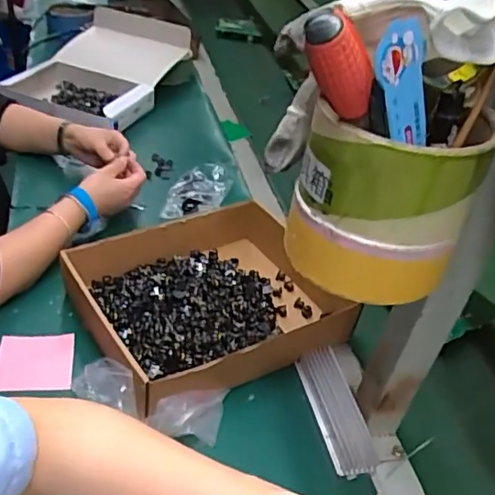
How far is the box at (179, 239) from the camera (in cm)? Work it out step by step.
Endpoints: (133, 384), (360, 307)
Real size ≈ 30.2 cm
Apparent size = √((360 − 133)² + (384 − 307)²) = 240 px
Focal length ≈ 570 px
Distance = focal length × real size ÷ apparent size = 570 × 30.2 ÷ 240 = 71.7 cm
